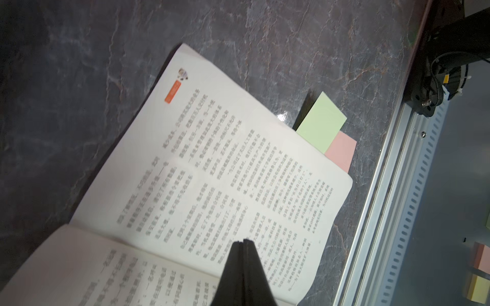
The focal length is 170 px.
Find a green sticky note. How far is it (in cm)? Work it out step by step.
Position in the image: (322, 123)
Opposite edges: (309, 142), (334, 105)
Size in pixels = √((334 − 309)² + (142 − 105)²) = 45 px
Physical size ≈ 5.3 cm
Distance = focal length × physical size ÷ size in pixels = 170 × 5.3 ÷ 45 = 20.0 cm
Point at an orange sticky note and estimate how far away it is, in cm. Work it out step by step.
Position in the image: (339, 153)
Opposite edges: (335, 164), (351, 138)
Size in pixels = √((351 − 335)² + (164 − 138)²) = 31 px
Physical size ≈ 4.3 cm
Distance = focal length × physical size ÷ size in pixels = 170 × 4.3 ÷ 31 = 23.6 cm
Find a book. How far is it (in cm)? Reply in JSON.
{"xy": [210, 176], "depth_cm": 17.4}
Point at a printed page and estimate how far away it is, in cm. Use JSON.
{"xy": [82, 269], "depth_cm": 12.2}
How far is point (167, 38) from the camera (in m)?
0.159
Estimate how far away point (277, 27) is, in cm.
19.6
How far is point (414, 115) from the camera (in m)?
0.286
